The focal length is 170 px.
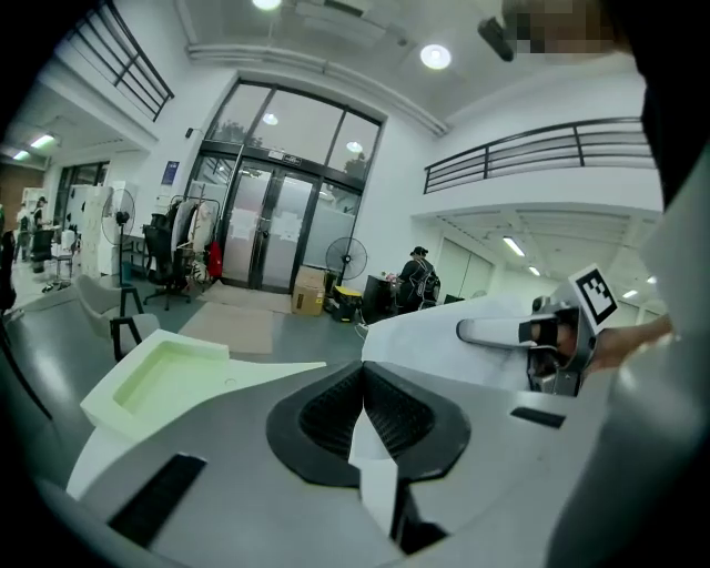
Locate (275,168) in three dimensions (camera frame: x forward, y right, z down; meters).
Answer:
(2.689, -1.623, -2.192)

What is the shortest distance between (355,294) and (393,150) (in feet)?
10.773

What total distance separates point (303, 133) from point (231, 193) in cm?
188.5

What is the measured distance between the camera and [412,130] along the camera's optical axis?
3.178 metres

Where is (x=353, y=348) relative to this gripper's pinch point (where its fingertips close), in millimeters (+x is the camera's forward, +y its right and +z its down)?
(1966, -87, 829)

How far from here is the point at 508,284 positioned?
5.211 metres

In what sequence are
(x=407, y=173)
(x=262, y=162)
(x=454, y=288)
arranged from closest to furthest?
(x=262, y=162) < (x=407, y=173) < (x=454, y=288)

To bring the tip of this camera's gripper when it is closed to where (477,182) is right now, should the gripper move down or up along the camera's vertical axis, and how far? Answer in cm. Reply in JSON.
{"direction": "up", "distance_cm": 170.3}

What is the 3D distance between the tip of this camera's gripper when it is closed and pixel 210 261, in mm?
3236

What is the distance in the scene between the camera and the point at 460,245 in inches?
178.76

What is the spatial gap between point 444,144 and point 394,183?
1747 millimetres

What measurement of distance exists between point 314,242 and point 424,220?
2.629 m

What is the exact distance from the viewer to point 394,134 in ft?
10.088

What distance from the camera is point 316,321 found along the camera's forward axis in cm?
254.2

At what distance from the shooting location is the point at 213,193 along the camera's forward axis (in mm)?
2318

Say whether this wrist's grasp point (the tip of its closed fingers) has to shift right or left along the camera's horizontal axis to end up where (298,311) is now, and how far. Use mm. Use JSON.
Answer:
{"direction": "left", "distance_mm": 986}

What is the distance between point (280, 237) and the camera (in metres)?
3.027

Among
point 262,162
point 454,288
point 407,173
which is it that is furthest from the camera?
point 454,288

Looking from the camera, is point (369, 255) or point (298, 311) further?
point (369, 255)

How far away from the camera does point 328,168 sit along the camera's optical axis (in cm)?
299.4

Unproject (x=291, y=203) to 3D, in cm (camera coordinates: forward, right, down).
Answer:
(296.2, -132.8, -150.9)

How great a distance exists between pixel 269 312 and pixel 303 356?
1099 millimetres

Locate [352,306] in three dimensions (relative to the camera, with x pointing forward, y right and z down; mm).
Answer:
(2676, -116, 418)

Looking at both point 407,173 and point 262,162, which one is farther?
point 407,173

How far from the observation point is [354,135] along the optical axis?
3076 mm

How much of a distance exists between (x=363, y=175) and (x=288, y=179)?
158.4 centimetres

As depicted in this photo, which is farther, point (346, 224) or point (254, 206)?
point (346, 224)
